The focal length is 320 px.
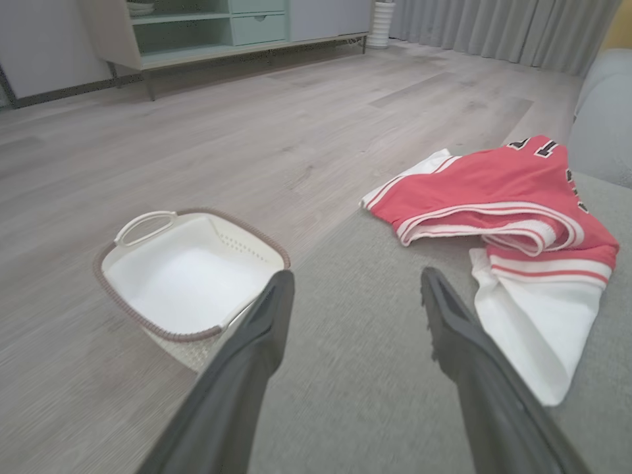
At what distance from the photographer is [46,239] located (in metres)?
0.857

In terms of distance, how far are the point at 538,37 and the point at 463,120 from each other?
2167mm

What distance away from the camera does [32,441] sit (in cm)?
49.7

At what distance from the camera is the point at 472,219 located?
9.69 inches

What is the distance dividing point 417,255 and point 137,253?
55.5 centimetres

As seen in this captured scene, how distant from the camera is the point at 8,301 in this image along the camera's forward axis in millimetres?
704

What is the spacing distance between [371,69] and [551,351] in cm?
257.9

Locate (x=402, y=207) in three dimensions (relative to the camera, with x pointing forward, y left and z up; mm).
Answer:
(295, -81, 28)

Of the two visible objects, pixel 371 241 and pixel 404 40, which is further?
pixel 404 40

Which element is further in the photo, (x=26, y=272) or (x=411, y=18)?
(x=411, y=18)

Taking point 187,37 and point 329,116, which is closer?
point 329,116

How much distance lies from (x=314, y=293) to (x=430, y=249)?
0.102 meters

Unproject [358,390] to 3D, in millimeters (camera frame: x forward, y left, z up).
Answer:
(179, -24, -88)

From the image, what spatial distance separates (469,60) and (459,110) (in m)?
1.657

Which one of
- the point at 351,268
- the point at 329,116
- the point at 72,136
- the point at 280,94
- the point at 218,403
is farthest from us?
the point at 280,94

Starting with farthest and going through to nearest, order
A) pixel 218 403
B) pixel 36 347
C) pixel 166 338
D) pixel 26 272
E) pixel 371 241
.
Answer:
pixel 26 272
pixel 36 347
pixel 166 338
pixel 371 241
pixel 218 403

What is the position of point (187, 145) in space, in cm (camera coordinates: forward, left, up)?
(128.2, 47.9, 34.2)

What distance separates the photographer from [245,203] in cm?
98.7

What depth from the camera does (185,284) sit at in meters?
0.620

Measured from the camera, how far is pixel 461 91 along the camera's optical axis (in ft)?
6.627

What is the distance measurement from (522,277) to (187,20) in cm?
213.5

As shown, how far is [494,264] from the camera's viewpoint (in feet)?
0.698

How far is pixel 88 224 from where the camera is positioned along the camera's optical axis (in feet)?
2.966
